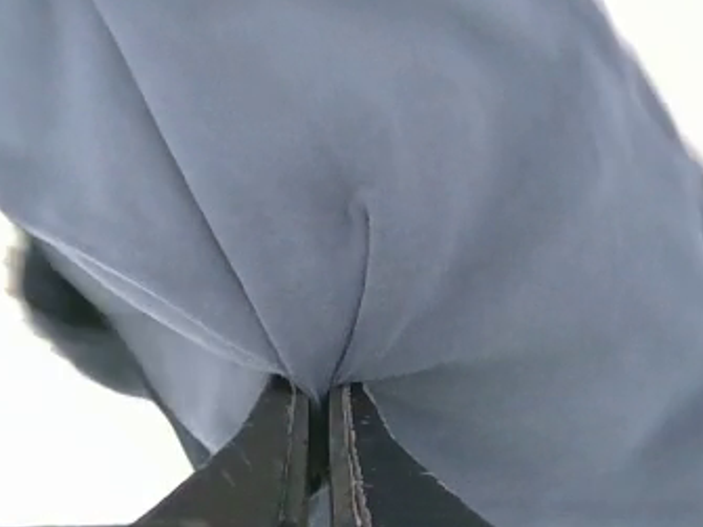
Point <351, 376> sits 141 mm from the camera.
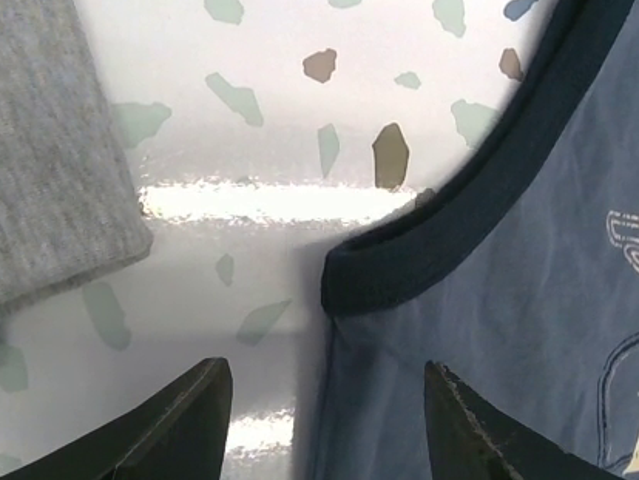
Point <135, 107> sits 158 mm from the camera.
